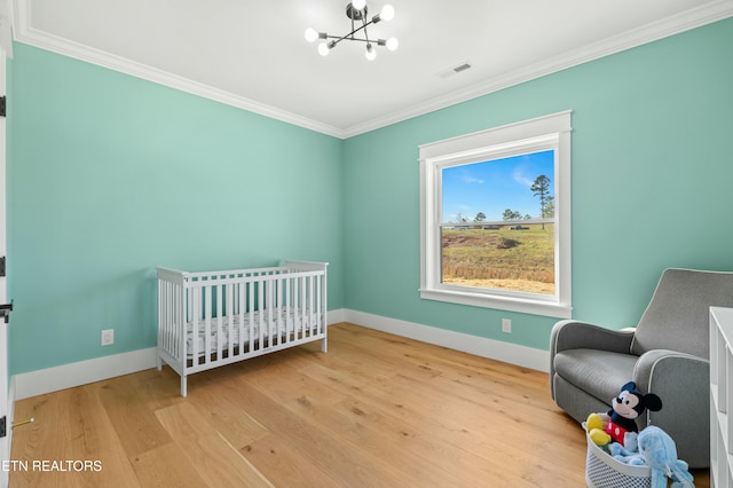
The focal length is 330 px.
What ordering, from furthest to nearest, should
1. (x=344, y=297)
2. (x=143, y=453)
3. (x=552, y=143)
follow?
(x=344, y=297), (x=552, y=143), (x=143, y=453)

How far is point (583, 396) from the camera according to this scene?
5.77 ft

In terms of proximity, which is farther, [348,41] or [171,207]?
[171,207]

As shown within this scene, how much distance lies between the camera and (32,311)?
7.16 feet

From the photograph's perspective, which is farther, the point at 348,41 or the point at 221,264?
the point at 221,264

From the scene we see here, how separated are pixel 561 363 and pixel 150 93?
11.4ft

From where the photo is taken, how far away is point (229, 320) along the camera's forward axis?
2.44 metres

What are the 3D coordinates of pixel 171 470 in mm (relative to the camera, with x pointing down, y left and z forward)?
(1014, 875, 1497)

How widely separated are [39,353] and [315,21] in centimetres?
279

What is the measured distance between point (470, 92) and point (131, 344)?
137 inches

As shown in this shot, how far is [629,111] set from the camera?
223cm

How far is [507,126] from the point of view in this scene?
2771 millimetres

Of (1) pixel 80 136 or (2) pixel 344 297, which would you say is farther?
(2) pixel 344 297

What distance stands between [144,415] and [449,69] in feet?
10.4

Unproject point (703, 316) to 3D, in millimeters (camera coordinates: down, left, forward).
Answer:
(381, -1765, 1747)

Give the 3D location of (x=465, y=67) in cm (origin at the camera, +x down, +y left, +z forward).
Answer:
(-138, -77, 261)

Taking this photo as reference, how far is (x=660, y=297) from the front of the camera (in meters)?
1.94

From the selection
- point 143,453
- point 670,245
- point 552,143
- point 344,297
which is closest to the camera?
point 143,453

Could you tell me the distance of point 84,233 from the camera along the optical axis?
237 cm

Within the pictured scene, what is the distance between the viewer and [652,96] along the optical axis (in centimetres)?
214

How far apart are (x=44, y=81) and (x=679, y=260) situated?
13.9 ft

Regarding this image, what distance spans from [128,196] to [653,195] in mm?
3687

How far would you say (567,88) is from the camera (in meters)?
2.48
